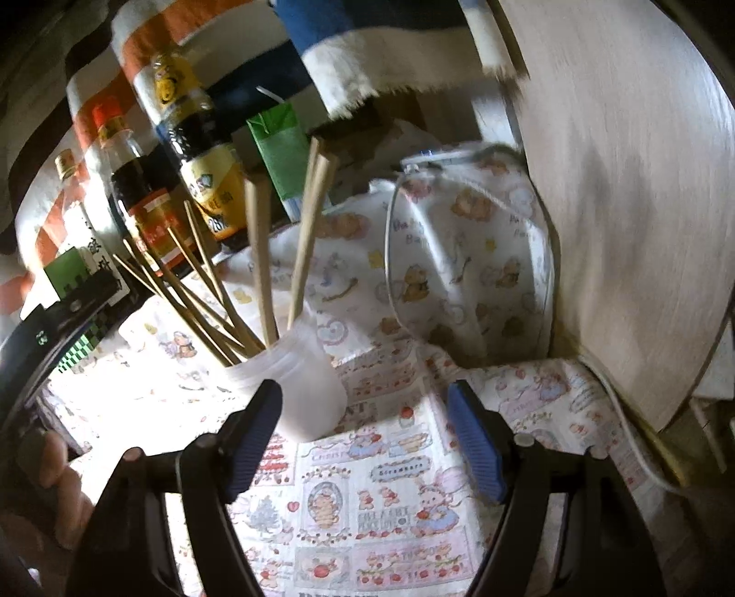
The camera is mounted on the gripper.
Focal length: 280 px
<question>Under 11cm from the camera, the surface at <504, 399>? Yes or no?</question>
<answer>No</answer>
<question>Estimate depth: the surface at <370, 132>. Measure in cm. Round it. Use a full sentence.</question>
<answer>The surface at <370, 132> is at a depth of 28cm.</answer>
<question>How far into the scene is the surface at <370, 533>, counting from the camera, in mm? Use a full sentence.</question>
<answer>The range from the camera to the surface at <370, 533> is 141mm.</answer>
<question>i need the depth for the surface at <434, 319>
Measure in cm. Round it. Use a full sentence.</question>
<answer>In this image, the depth of the surface at <434, 319> is roughly 28cm.</answer>
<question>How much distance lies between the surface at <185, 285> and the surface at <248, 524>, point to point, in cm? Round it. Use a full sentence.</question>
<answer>From the surface at <185, 285> to the surface at <248, 524> it is 23cm.</answer>
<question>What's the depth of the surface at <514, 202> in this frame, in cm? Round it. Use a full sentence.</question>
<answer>The surface at <514, 202> has a depth from the camera of 20cm.</answer>
